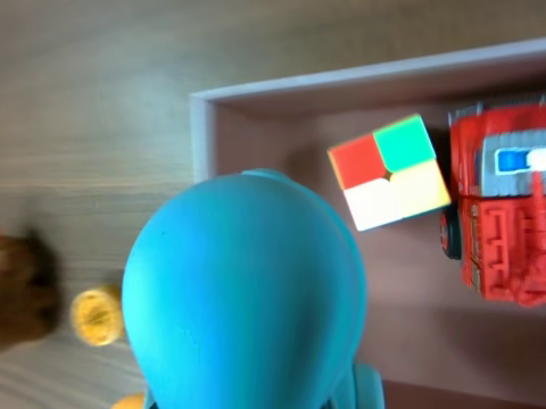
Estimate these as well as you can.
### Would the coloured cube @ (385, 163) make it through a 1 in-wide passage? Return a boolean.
False

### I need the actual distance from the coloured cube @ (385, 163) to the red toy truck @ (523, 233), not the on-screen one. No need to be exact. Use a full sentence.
Taking depth into account, the coloured cube @ (385, 163) and the red toy truck @ (523, 233) are 3 in apart.

